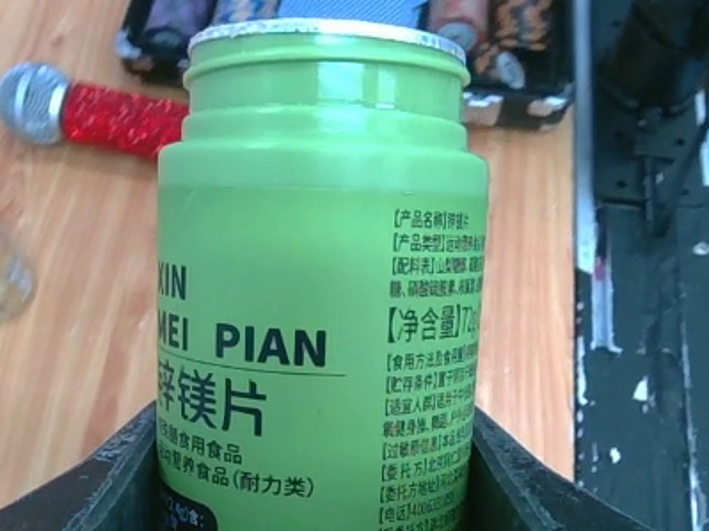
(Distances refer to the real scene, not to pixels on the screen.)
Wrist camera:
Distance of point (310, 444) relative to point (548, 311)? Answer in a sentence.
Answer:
I get 15.6 in.
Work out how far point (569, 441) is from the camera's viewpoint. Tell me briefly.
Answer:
Roughly 17.1 in.
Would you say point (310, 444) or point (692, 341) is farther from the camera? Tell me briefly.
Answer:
Point (692, 341).
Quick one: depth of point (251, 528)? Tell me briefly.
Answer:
Roughly 3.8 in.
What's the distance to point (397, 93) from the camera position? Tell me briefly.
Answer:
3.9 in from the camera.
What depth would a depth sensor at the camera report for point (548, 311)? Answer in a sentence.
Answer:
I'd estimate 18.6 in.
